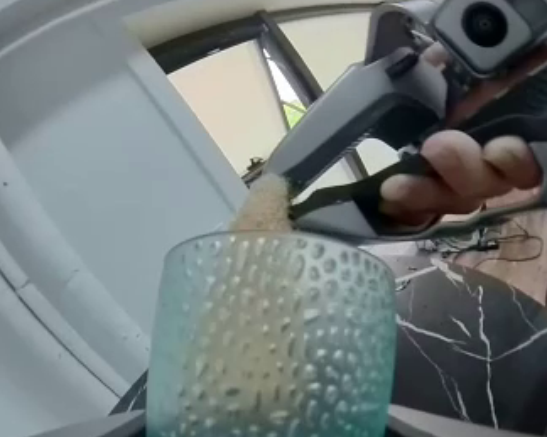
[request] Which object, pixel column 292, row 245 or pixel column 429, row 220, has more distance to the camera?
[reply] Pixel column 429, row 220
[request] Which object, pixel column 476, row 282 or pixel column 93, row 73, has more distance to the camera?
[reply] Pixel column 93, row 73
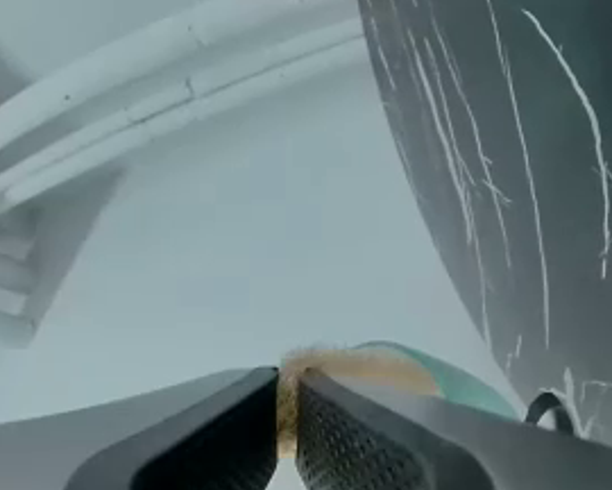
[request] Which object, pixel column 141, row 153 or pixel column 60, row 364, has more distance to the camera?
[reply] Pixel column 141, row 153
[request] Which object, pixel column 21, row 311 or pixel column 445, row 19, has more distance to the camera?
[reply] Pixel column 21, row 311
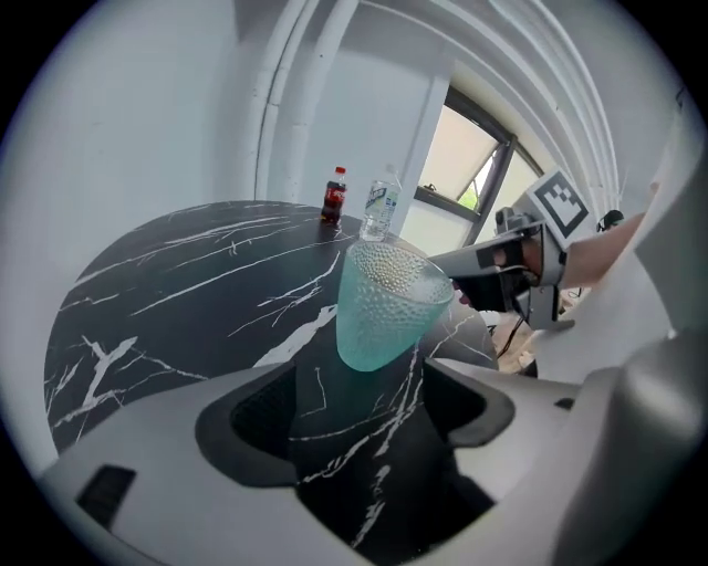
[request] Which object, pixel column 408, row 215 or pixel column 457, row 318, has more distance to the camera?
[reply] Pixel column 408, row 215
[request] Which object, pixel column 237, row 207 or pixel column 304, row 243, has more distance to the camera?
[reply] Pixel column 237, row 207
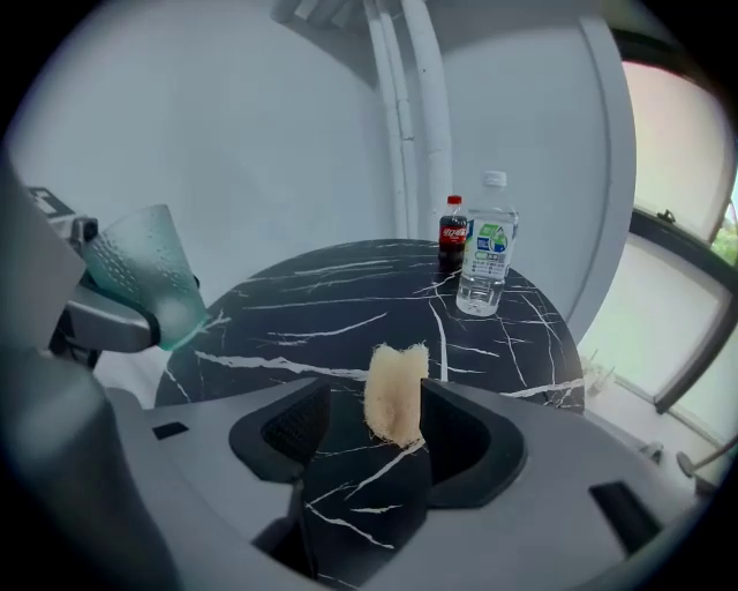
[request] Which object, the cola bottle seen at column 453, row 233 or pixel column 393, row 330, has more distance to the camera?
[reply] The cola bottle seen at column 453, row 233
[request] Which object, pixel column 366, row 256 or the sponge seen at column 396, row 394, has more distance to the camera?
[reply] Pixel column 366, row 256
